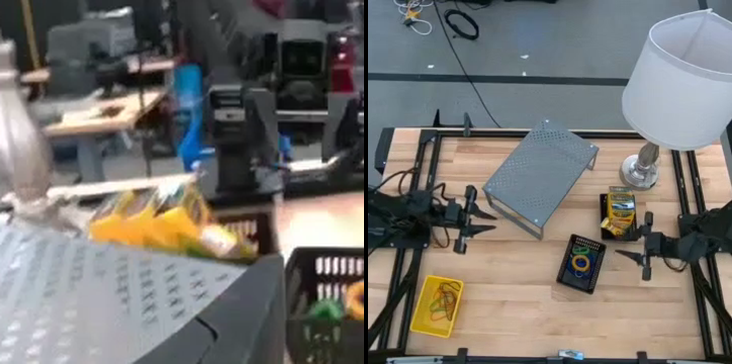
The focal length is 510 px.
How far into the scene is the point at (110, 190), counting from the camera, in meters? Tell me briefly. The z-distance from the camera to the point at (110, 190) is 0.831 meters.
How far into the scene is the point at (273, 94), counting from the camera, in meters? Tell me briefly. The z-distance from the camera to the point at (273, 94) is 0.471 meters.
How far into the scene is the tray @ (333, 347), counting from the camera, in meters? Tell me briefly. The z-distance from the camera to the tray @ (333, 347) is 0.333 meters.
